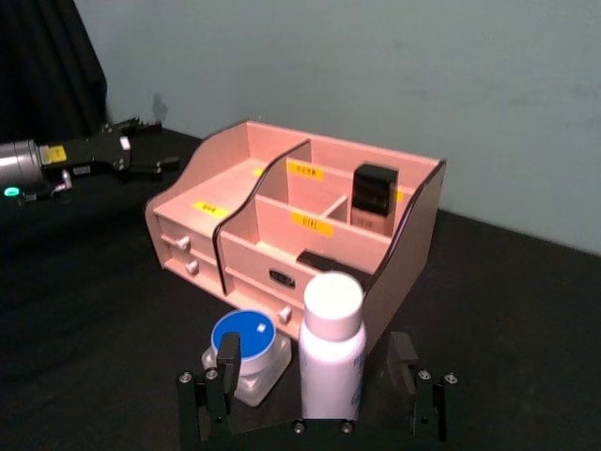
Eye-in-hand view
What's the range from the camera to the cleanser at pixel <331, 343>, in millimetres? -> 221
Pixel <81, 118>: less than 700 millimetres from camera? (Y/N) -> N
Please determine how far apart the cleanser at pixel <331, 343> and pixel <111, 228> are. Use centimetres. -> 45.1
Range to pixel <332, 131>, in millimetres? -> 632
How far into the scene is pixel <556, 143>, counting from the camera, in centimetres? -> 44.3
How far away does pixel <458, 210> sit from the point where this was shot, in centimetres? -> 56.0
